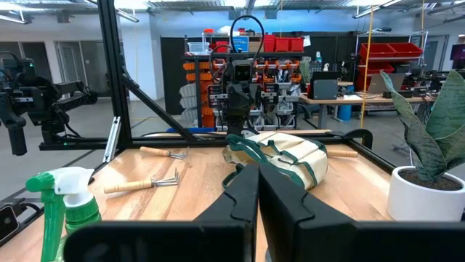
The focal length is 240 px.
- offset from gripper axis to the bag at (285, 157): 9.5 cm right / 16.1 cm down
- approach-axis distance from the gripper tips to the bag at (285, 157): 33.5 cm
